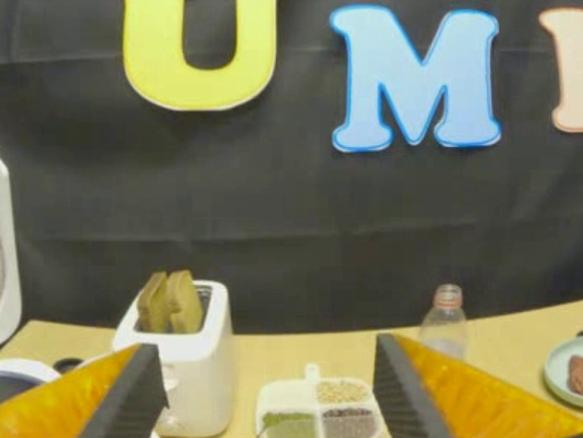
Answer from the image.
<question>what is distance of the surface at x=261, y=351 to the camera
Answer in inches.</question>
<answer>34.1 in</answer>
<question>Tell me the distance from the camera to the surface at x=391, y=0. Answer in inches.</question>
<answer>34.4 in</answer>
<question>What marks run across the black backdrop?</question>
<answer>Horizontal creases</answer>
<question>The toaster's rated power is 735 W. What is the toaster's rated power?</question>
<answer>735 W</answer>
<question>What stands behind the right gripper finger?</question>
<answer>A clear plastic bottle</answer>
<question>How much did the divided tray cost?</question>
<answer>I can't tell its price from a photo.</answer>
